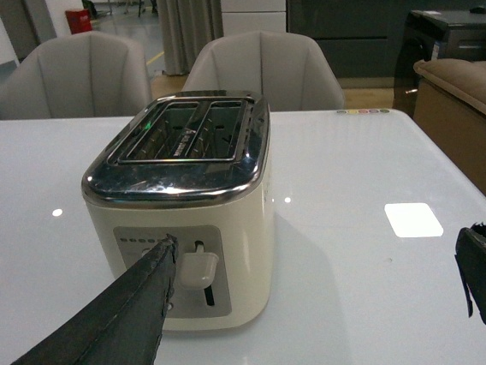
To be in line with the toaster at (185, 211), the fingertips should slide 74 millimeters left.
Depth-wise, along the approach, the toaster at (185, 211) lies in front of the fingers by 122 millimeters.
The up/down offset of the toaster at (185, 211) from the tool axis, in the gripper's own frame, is 85 millimeters down.
